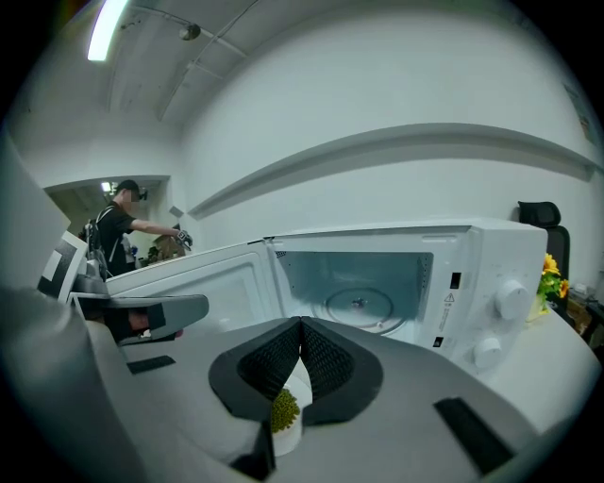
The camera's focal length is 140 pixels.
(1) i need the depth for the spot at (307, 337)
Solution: 9.5 centimeters
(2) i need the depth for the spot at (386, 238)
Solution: 16.9 centimeters
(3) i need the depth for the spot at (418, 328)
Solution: 17.6 centimeters
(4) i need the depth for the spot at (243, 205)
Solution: 142.2 centimeters
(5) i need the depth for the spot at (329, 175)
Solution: 94.2 centimeters
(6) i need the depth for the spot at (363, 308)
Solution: 32.7 centimeters
